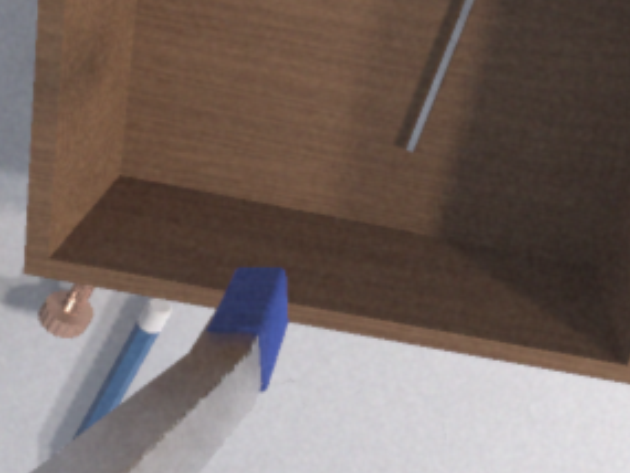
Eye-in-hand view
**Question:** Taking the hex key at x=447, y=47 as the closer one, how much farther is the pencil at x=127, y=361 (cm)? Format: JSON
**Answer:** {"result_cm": 8.0}

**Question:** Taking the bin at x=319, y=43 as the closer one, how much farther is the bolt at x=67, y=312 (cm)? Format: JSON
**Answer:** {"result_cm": 5.7}

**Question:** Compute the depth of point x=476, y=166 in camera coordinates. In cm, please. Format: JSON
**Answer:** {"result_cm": 30.4}

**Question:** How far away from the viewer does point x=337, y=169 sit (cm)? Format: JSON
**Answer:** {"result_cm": 31.2}

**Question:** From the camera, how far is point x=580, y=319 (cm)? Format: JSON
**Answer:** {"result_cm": 28.5}

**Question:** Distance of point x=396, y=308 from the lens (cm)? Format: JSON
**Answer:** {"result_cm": 27.5}

